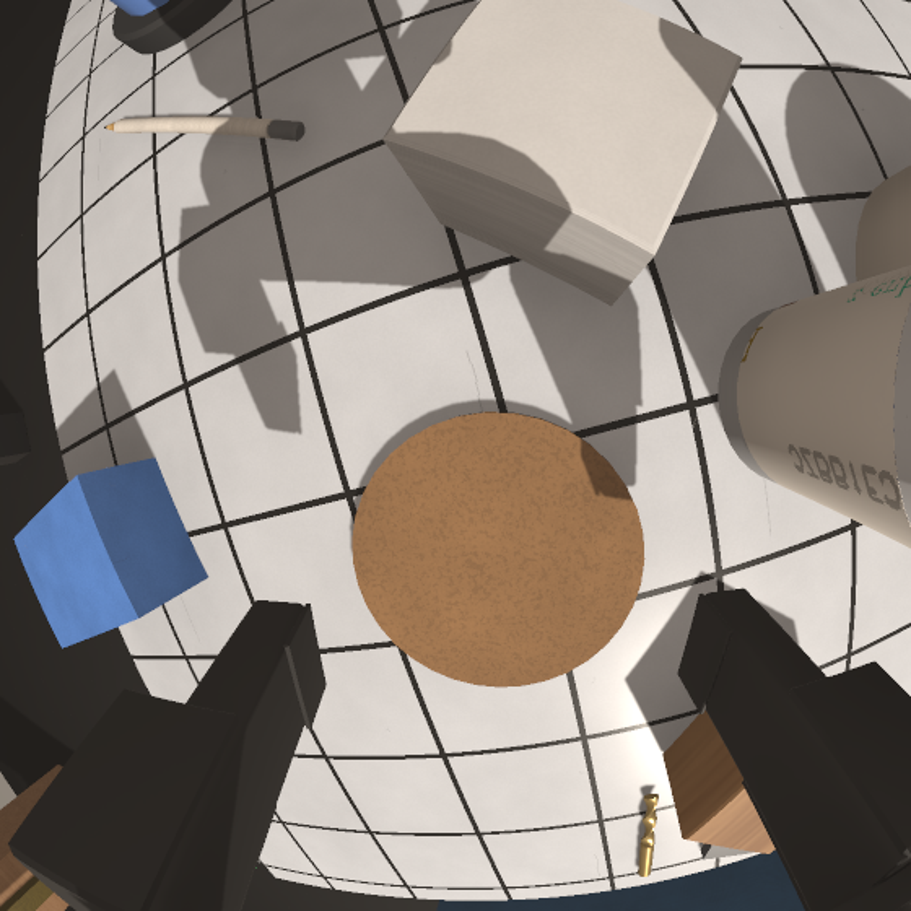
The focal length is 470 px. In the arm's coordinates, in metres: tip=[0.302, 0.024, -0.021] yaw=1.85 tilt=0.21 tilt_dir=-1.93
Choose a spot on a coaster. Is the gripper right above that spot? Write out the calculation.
Coaster: at (498, 549)
Where the gripper would land: (521, 569)
Gap right in the picture: about -0.008 m
Gap up in the picture: about 0.006 m
Picture right, in the arm's axes = (cos(yaw), sin(yaw)) = (cos(1.85), sin(1.85)) = (-0.276, 0.961)
Picture up, in the arm's axes = (-sin(yaw), cos(yaw)) = (-0.961, -0.276)
Move = gap right * picture right + gap up * picture up = -0.008 * (-0.276, 0.961) + 0.006 * (-0.961, -0.276) = (-0.004, -0.009) m
Goal = tip + move = (0.302, 0.024) + (-0.004, -0.009) = (0.298, 0.015) m
Length of the move = sqrt((-0.004)^2 + (-0.009)^2) = 0.010 m
Lined up (within 0.02 m)? 0.010 < 0.02, so yes
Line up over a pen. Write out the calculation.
Pen: at (212, 126)
Where the gripper would land: (521, 569)
Gap right in the picture: about -0.116 m
Gap up in the picture: about 0.165 m
Picture right, in the arm's axes = (cos(yaw), sin(yaw)) = (cos(1.85), sin(1.85)) = (-0.276, 0.961)
Picture up, in the arm's axes = (-sin(yaw), cos(yaw)) = (-0.961, -0.276)
Move = gap right * picture right + gap up * picture up = -0.116 * (-0.276, 0.961) + 0.165 * (-0.961, -0.276) = (-0.127, -0.157) m
Goal = tip + move = (0.302, 0.024) + (-0.127, -0.157) = (0.175, -0.133) m
Length of the move = sqrt((-0.127)^2 + (-0.157)^2) = 0.202 m
Lined up before the move (within 0.02 m)? 0.202 >= 0.02, so no
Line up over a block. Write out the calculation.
Block: at (108, 550)
Where the gripper would land: (521, 569)
Gap right in the picture: about -0.135 m
Gap up in the picture: about 0.007 m
Picture right, in the arm's axes = (cos(yaw), sin(yaw)) = (cos(1.85), sin(1.85)) = (-0.276, 0.961)
Picture up, in the arm's axes = (-sin(yaw), cos(yaw)) = (-0.961, -0.276)
Move = gap right * picture right + gap up * picture up = -0.135 * (-0.276, 0.961) + 0.007 * (-0.961, -0.276) = (0.031, -0.132) m
Goal = tip + move = (0.302, 0.024) + (0.031, -0.132) = (0.333, -0.108) m
Length of the move = sqrt(0.031^2 + (-0.132)^2) = 0.136 m
Lined up before the move (within 0.02 m)? 0.136 >= 0.02, so no
